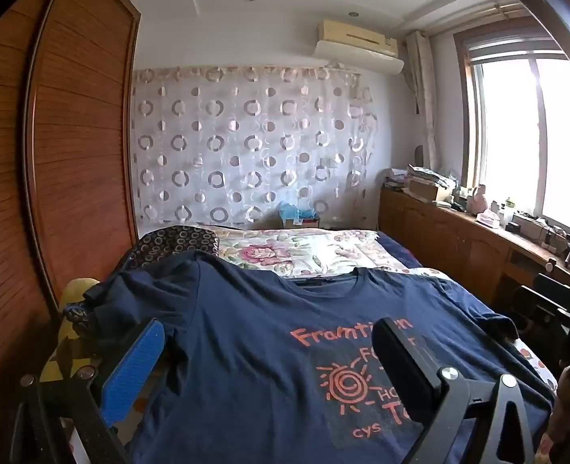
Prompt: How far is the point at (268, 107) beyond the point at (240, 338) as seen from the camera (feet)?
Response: 5.4ft

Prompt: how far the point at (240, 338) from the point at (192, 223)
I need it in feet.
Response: 6.5ft

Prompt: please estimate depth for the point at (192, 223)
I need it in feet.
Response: 6.9ft

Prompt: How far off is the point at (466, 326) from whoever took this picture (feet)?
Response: 1.1ft

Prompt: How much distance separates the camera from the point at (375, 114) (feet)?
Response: 6.8ft

